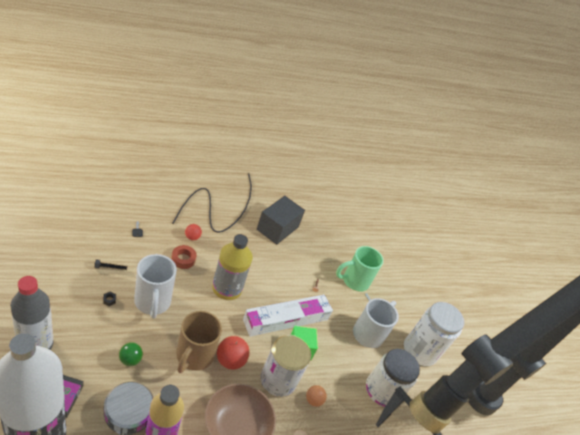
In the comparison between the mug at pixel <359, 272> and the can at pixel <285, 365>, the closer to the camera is the can.
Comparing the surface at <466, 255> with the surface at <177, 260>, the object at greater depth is the surface at <466, 255>.
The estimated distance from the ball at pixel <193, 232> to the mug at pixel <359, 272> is 0.39 m.
